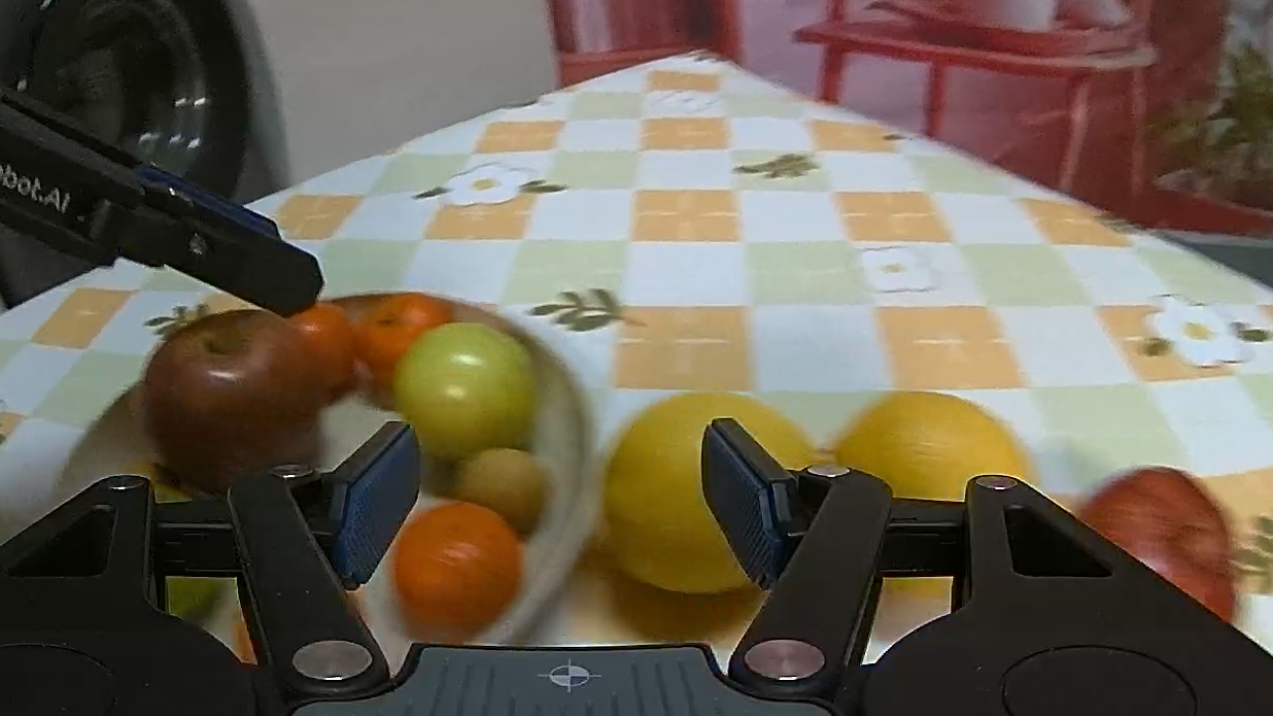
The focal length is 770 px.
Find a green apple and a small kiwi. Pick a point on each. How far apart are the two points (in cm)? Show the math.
Green apple: pixel (467, 390), depth ≈ 23.1 cm
Small kiwi: pixel (504, 483), depth ≈ 21.6 cm
Offset across the image ≈ 2.8 cm
Depth offset = 23.1 - 21.6 = 1.5 cm
Total distance = √(offset across the image² + depth offset²) = √(2.8² + 1.5²) = 3.2 cm
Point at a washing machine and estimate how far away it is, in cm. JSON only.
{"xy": [111, 48], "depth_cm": 102.9}
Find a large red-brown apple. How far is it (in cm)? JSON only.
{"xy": [230, 395], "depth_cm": 22.1}
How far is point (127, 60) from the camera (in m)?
1.05
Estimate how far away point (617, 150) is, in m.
0.47
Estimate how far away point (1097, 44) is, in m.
0.70
